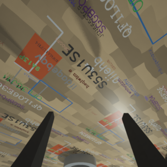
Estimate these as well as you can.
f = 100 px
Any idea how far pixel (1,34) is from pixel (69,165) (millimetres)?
~381mm.

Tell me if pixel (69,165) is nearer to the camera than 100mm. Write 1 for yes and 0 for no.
0

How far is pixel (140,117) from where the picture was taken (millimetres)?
~225mm.

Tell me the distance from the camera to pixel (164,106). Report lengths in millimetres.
~207mm.

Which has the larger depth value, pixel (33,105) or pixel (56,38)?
Pixel (33,105).

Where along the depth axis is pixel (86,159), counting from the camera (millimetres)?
~310mm.

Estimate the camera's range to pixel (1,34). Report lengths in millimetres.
~127mm.

